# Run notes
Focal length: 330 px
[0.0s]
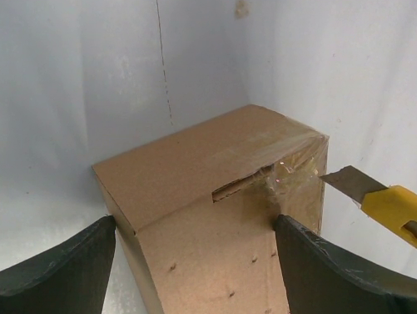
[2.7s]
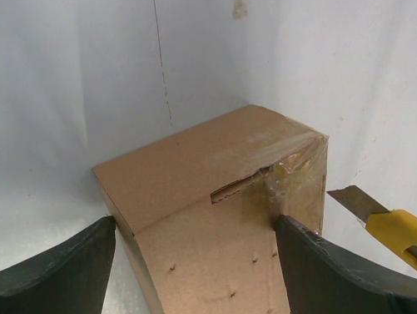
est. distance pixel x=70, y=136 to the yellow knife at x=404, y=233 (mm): 138
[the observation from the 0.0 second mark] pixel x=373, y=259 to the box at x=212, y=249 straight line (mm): 327
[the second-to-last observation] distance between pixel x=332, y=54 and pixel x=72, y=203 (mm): 169
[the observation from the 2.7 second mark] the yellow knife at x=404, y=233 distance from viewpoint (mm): 126
